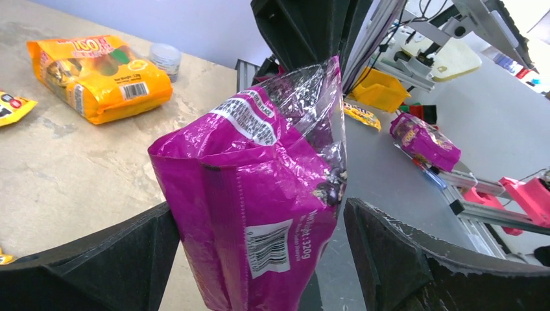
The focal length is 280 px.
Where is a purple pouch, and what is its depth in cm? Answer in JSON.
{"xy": [421, 140], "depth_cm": 66.3}
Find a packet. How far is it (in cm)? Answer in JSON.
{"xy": [109, 83], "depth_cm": 39.2}
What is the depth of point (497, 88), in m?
2.255
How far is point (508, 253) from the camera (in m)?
0.663
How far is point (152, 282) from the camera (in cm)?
11.2
